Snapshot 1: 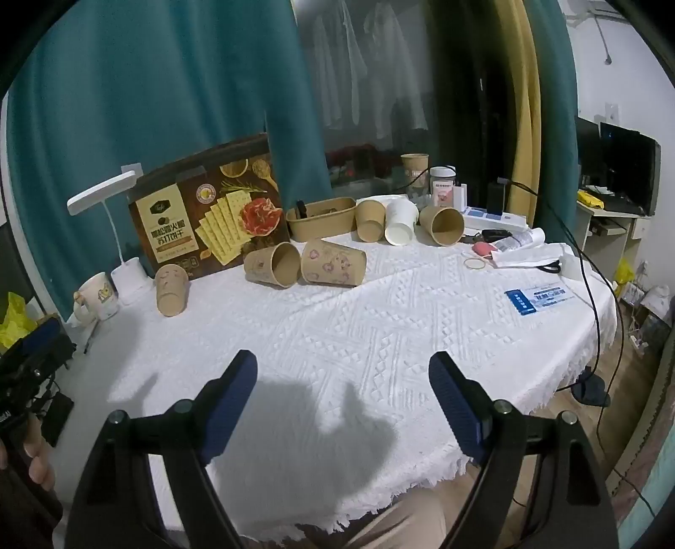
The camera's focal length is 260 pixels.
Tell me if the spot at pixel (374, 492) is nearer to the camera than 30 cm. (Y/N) Y
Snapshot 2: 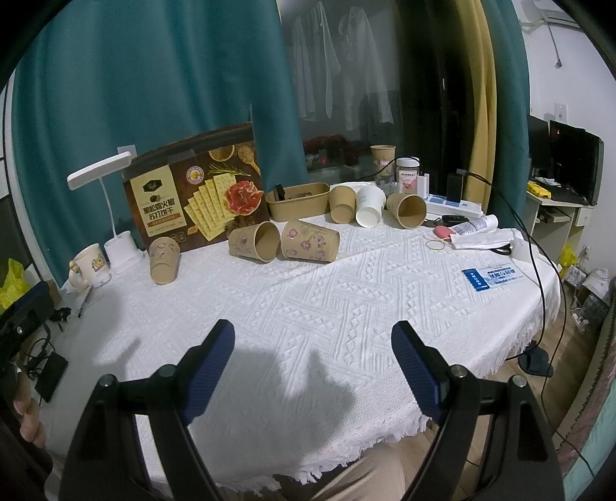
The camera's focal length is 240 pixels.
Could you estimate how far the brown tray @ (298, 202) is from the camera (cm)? 56.6 cm
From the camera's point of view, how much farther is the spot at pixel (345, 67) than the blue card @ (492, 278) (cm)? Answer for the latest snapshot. 73.2 cm
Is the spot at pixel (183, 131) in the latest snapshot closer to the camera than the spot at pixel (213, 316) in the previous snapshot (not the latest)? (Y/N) N
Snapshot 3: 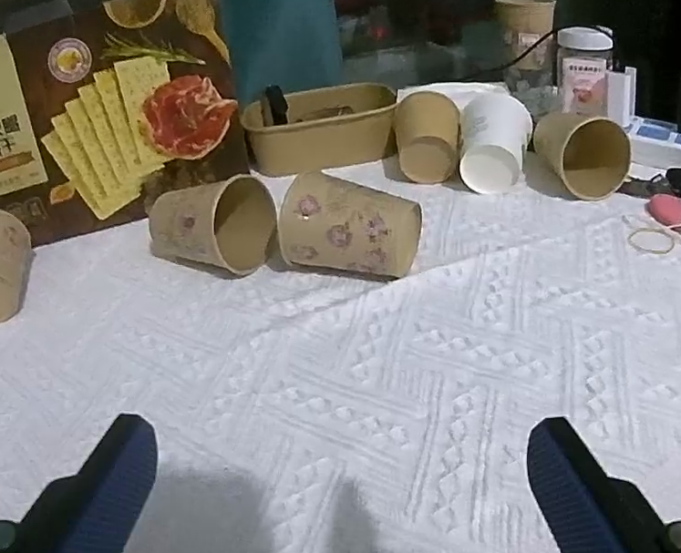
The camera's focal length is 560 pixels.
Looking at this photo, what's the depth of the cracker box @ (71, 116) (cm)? 46.0 cm
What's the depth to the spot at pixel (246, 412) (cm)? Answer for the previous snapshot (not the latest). 19.8 cm
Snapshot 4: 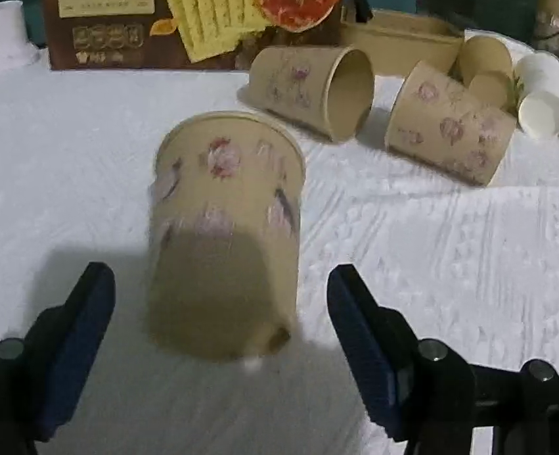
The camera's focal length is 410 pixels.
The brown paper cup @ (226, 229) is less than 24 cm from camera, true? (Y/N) Y
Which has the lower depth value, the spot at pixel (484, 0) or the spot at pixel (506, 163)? the spot at pixel (506, 163)
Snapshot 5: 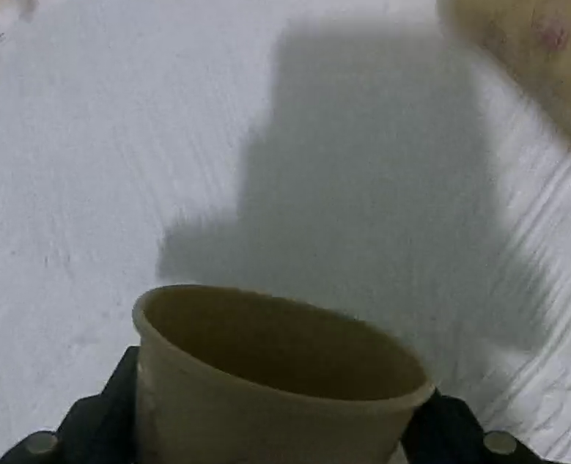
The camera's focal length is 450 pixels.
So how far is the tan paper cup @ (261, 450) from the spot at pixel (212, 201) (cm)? 14.1 cm
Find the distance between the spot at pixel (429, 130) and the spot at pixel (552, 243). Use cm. 7.0 cm
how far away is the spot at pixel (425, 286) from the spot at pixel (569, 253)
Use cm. 5.9 cm
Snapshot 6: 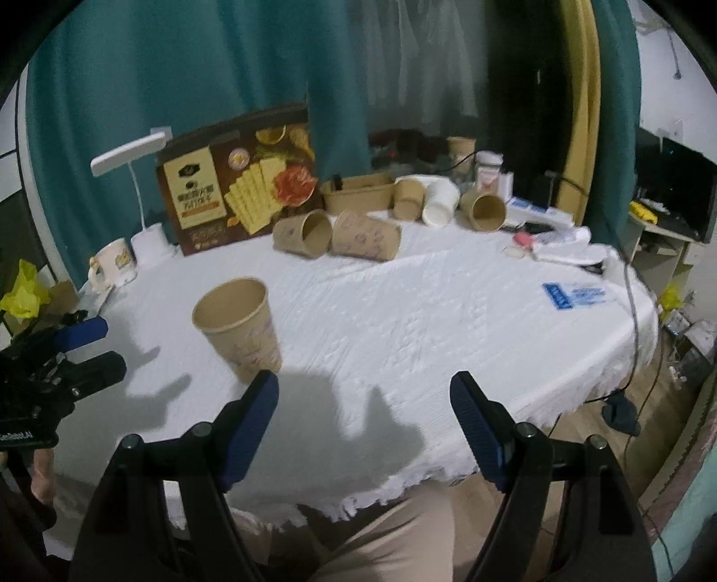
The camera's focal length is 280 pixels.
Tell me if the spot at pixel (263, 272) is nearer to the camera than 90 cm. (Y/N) Y
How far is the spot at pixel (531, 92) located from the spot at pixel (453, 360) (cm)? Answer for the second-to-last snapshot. 11.2 cm
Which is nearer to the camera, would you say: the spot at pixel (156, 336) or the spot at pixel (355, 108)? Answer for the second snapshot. the spot at pixel (156, 336)
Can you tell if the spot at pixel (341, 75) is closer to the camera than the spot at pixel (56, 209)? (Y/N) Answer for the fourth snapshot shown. N
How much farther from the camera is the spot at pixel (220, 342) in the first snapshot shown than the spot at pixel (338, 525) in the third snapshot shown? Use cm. 9.6 cm
